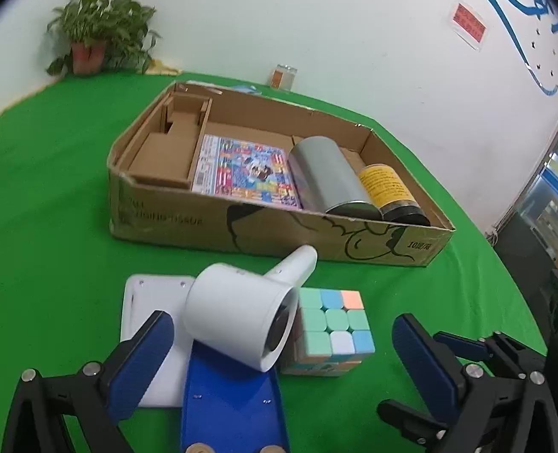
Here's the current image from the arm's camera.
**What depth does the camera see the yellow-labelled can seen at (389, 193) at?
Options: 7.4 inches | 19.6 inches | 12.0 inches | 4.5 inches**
12.0 inches

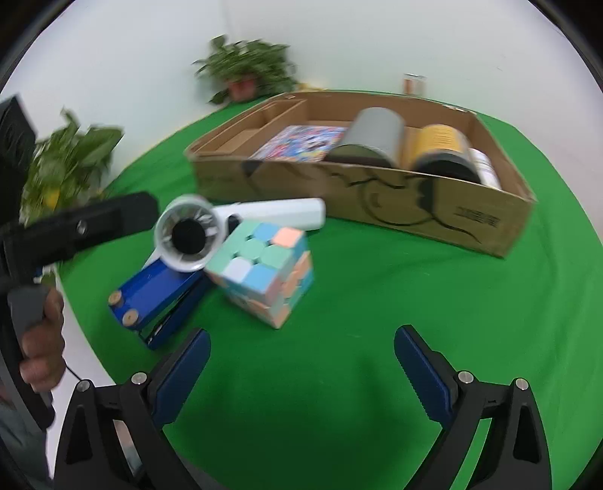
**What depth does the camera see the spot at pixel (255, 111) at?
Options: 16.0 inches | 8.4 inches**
16.0 inches

